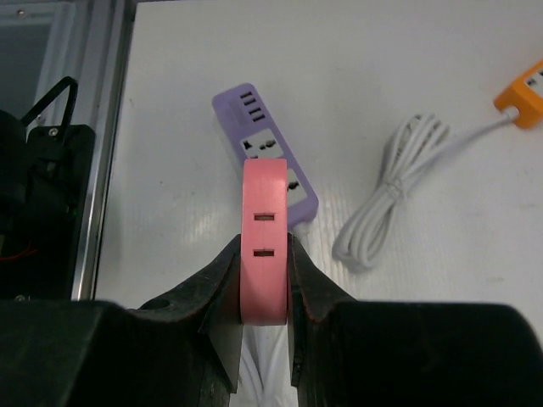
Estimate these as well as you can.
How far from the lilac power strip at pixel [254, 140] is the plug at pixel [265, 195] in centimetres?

22 cm

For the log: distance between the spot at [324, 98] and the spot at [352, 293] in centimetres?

22 cm

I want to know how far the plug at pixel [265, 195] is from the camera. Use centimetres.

12 cm

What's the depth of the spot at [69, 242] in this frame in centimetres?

33 cm

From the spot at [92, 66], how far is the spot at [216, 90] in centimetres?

16 cm

